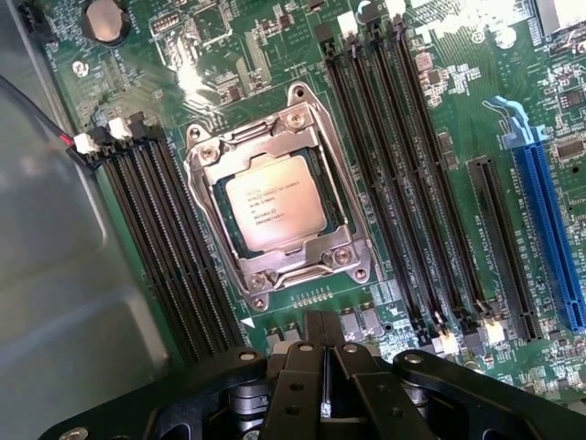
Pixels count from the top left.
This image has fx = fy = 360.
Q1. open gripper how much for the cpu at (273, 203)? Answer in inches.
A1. 1.7 inches

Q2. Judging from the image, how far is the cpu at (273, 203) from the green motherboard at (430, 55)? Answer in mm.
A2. 100 millimeters

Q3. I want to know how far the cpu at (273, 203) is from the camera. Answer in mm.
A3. 177 millimeters

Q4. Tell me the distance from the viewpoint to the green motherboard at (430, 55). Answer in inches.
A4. 6.4 inches

